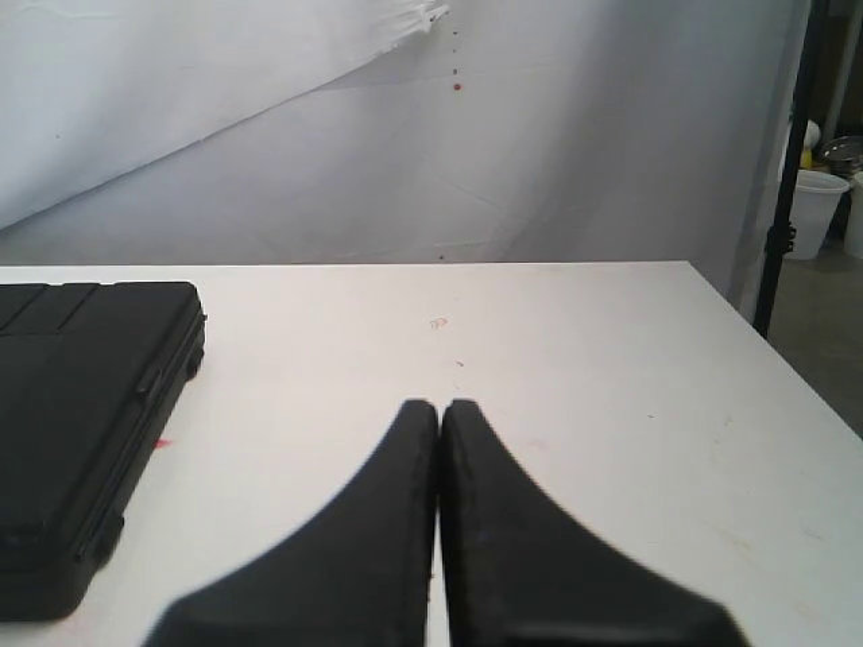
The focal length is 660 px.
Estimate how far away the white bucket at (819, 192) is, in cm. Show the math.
Actual size ≈ 37.4 cm
Edges: (804, 259), (825, 173)
Apparent size = √((825 - 804)² + (259 - 173)²) = 89 px
Distance = focal length · actual size / apparent size = 660 · 37.4 / 89 = 277.3 cm
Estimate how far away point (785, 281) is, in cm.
247.6
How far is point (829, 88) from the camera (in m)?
3.583
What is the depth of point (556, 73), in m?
0.915
